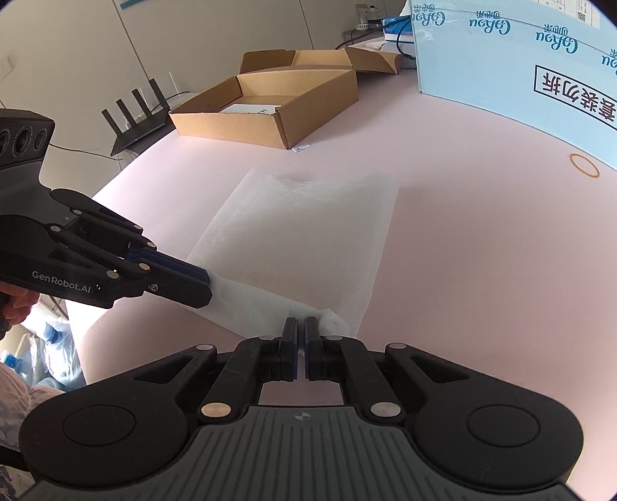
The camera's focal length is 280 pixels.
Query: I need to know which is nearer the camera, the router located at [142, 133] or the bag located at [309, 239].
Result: The bag.
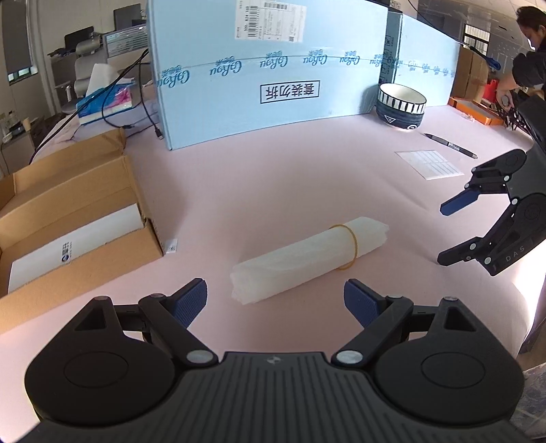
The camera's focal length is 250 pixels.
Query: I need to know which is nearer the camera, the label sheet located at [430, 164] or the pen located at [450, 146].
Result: The label sheet.
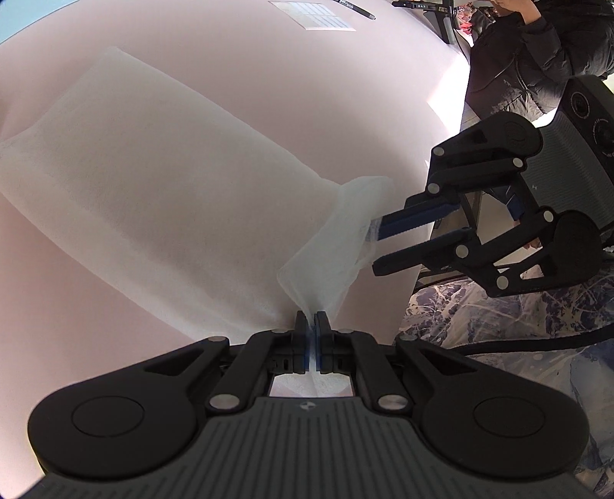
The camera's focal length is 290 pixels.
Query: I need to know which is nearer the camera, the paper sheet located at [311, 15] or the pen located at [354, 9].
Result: The paper sheet.
